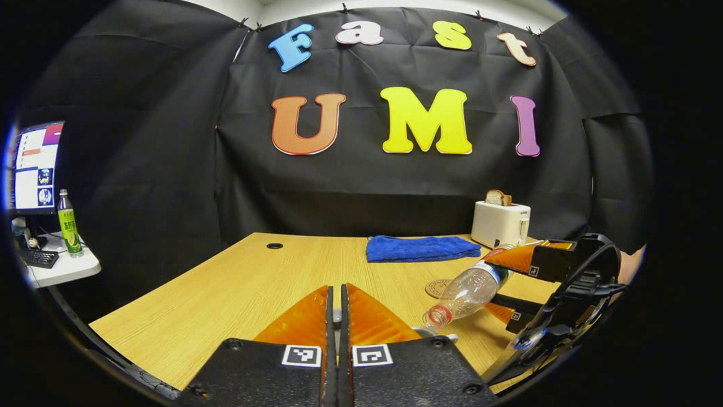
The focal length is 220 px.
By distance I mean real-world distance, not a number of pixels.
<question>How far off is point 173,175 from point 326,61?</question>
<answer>32.2 inches</answer>
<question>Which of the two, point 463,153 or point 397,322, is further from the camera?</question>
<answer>point 463,153</answer>
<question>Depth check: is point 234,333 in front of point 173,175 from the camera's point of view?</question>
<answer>yes</answer>
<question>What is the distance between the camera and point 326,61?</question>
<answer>29.1 inches</answer>
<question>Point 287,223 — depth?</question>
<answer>30.5 inches</answer>
